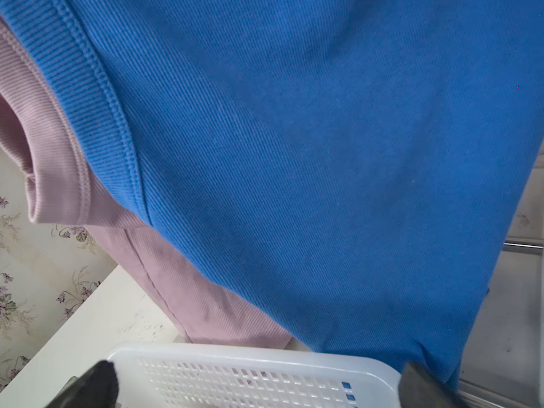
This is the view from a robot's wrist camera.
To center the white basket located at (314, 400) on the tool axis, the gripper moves 5.0 centimeters to the right and 14.9 centimeters down.
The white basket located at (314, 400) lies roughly 18.0 centimeters from the fingertips.
